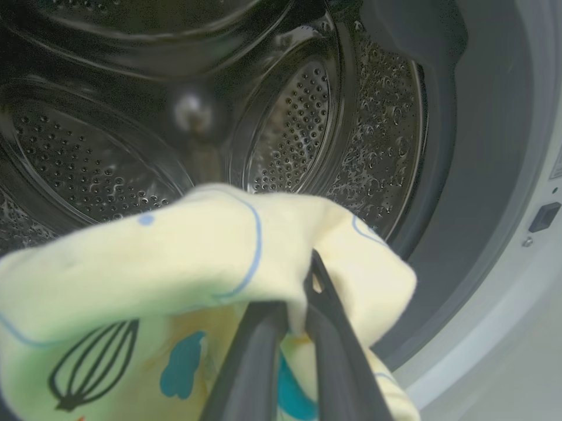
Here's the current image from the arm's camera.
The depth of pixel <493, 321> is 21 cm.
Of pixel <490, 130> and pixel <547, 57>, the one farther from the camera is pixel <490, 130>.
From the viewpoint of this photo, pixel <205, 106> is 31 cm away.
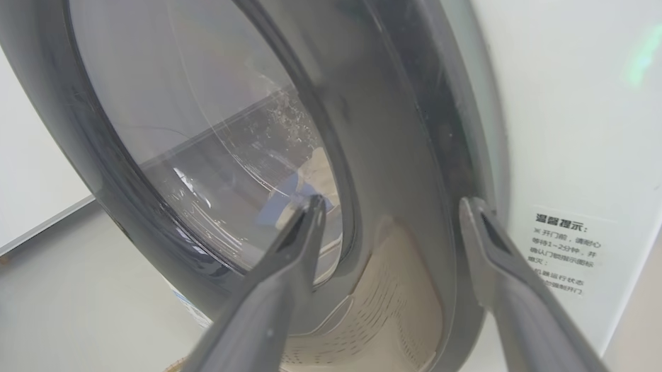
The depth of pixel <511, 32> is 11 cm.
Of the printed notice at <567, 252> and pixel <585, 6>, the one farther from the camera is the printed notice at <567, 252>.
From the viewpoint of this photo, pixel <60, 327> is 72 cm away.
